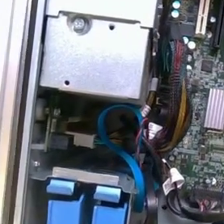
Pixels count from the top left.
Farther one, the spot at pixel 158,142 or the spot at pixel 190,67? Answer: the spot at pixel 190,67
in the picture how much farther away the spot at pixel 168,11 is than the spot at pixel 122,98
No need to be exact. Answer: ~5 inches
Give me the direct distance from the spot at pixel 55,60 to the spot at pixel 158,142. No need to be exact. Answer: ~5 inches
